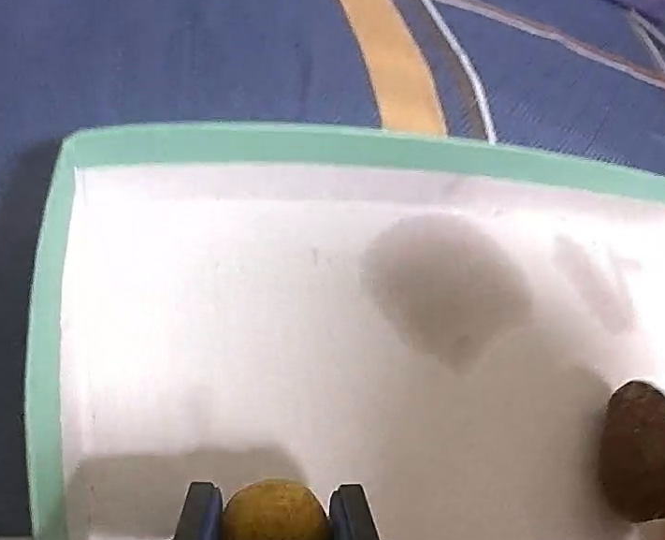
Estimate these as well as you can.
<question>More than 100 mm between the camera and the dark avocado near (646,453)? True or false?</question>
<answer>true</answer>
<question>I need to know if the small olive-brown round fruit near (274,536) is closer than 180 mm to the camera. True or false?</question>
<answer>true</answer>
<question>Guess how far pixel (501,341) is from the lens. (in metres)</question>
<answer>0.172 m, roughly.</answer>
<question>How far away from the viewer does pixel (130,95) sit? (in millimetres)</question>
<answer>171 mm, roughly.</answer>
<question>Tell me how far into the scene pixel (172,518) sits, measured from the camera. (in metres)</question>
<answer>I'd estimate 0.120 m.</answer>
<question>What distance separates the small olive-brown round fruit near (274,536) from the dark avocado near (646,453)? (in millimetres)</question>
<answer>Roughly 109 mm in a straight line.</answer>
